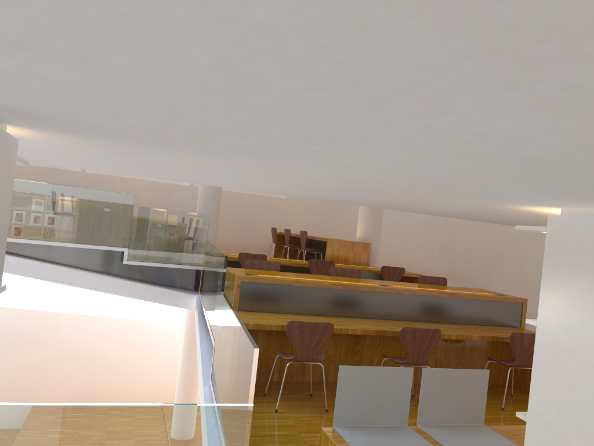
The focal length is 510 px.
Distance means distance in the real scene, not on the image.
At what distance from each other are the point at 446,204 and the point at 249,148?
3.88ft

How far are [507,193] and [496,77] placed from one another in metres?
1.07

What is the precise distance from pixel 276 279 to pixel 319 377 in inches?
39.7

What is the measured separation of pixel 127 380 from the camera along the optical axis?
35.5ft

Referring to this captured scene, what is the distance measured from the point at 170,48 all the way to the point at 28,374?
1147 cm

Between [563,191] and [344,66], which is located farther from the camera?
[563,191]

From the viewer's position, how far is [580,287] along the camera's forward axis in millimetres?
1614

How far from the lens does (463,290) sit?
5.67m

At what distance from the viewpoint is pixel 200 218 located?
24.8ft

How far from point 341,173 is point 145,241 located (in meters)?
6.26

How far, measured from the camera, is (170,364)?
1107 cm

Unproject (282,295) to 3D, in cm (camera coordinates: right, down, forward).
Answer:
(-14, 66, 470)

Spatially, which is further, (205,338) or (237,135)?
(205,338)

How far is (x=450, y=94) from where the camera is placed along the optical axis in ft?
1.95

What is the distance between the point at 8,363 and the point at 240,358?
360 inches

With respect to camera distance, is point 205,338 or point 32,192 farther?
point 32,192

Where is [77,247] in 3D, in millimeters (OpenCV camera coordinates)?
(-2965, 325, 6946)

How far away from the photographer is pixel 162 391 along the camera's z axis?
36.2 ft

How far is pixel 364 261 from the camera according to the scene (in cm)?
840

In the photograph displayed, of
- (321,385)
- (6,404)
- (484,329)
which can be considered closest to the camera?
(6,404)

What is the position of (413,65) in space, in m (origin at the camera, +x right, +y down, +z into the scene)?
(0.11, -0.16, 0.51)

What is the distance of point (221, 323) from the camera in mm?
4196

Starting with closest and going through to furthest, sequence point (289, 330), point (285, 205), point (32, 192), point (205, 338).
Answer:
point (289, 330) < point (205, 338) < point (32, 192) < point (285, 205)
